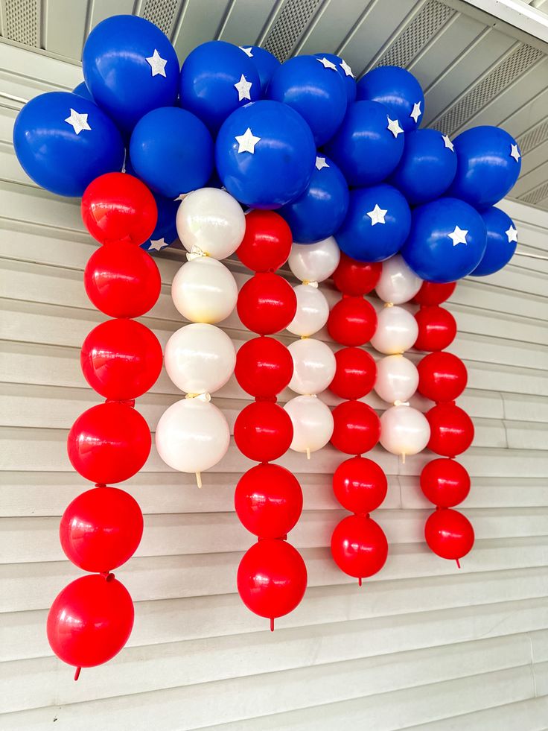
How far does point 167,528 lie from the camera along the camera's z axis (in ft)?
4.59

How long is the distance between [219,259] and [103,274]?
362 millimetres

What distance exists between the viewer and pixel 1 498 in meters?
1.26

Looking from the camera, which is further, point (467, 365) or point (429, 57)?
point (467, 365)

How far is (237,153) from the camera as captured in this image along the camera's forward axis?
4.02 feet

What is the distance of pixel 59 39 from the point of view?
4.95ft

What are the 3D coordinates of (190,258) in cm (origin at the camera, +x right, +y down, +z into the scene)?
(-23, -30, 133)

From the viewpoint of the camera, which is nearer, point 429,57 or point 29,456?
point 29,456

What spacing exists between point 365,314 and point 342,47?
0.92 metres

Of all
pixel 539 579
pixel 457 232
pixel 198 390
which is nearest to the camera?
pixel 198 390

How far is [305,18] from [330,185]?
1.96ft

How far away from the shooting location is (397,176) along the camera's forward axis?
160 centimetres

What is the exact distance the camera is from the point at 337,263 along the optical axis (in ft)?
5.39

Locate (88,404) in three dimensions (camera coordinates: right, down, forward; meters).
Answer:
(-0.54, 0.11, 1.38)

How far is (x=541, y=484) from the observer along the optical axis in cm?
216

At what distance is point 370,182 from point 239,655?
1510mm

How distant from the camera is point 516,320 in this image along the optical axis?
2.30 metres

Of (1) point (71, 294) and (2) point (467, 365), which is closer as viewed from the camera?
(1) point (71, 294)

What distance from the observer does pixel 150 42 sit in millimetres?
1228

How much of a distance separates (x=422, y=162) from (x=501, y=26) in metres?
0.52

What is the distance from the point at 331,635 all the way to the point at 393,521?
0.44 meters

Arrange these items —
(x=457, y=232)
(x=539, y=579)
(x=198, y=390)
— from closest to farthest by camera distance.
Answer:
(x=198, y=390) < (x=457, y=232) < (x=539, y=579)

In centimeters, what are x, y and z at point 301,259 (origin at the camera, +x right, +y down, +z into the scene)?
(9, -35, 158)
